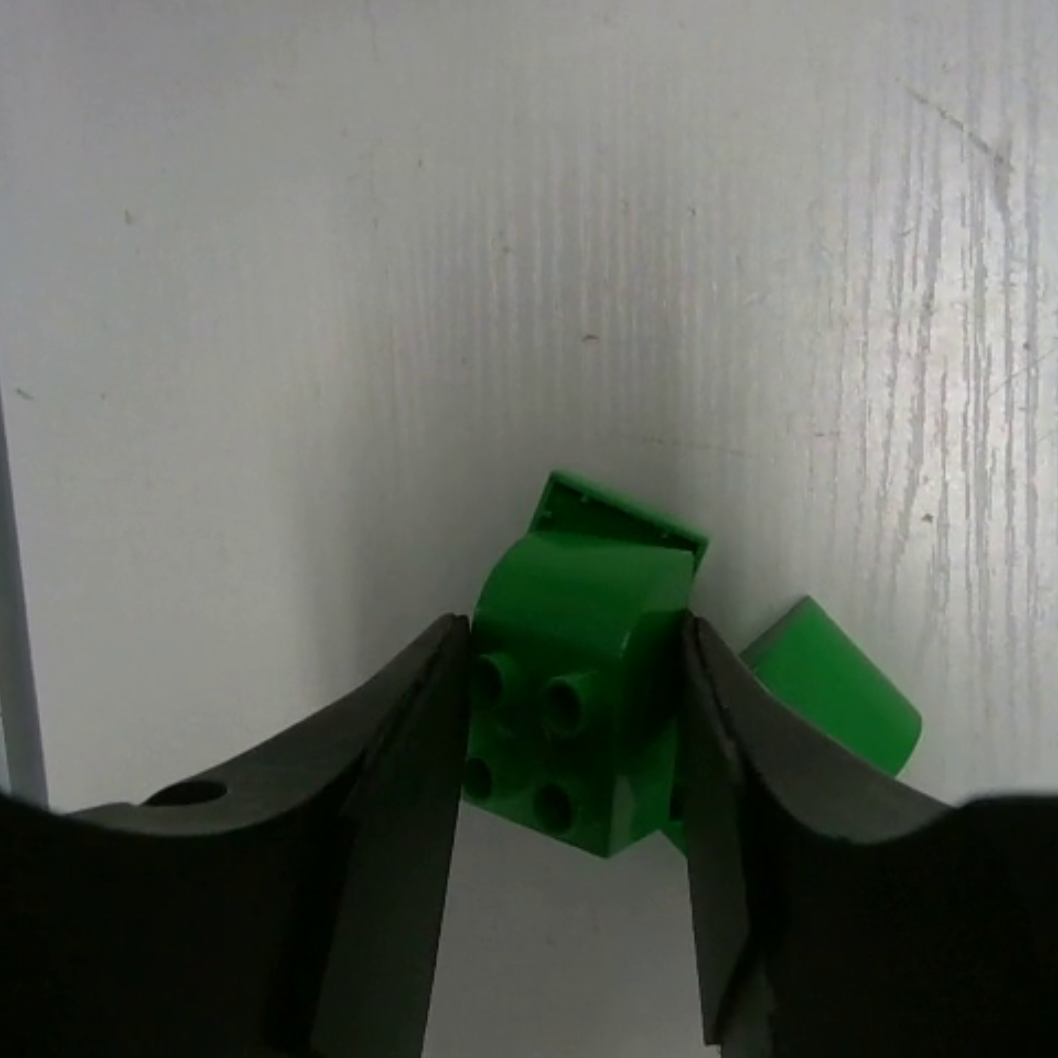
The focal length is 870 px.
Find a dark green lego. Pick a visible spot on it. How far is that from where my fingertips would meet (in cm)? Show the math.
Where the fingertips would meet: pixel (576, 638), depth ≈ 14.9 cm
Dark green lego: pixel (580, 607), depth ≈ 13.6 cm
Forward = object depth − fingertip depth = 13.6 − 14.9 = -1.3 cm
Right of the fingertips ≈ 0.1 cm
Down from the fingertips ≈ -0.6 cm
Distance = √(forward² + right² + down²) = √((-1.3)² + 0.1² + (-0.6)²) = 1.4 cm
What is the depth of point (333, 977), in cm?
6.9
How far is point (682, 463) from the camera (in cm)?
16.5
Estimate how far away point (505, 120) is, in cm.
16.3
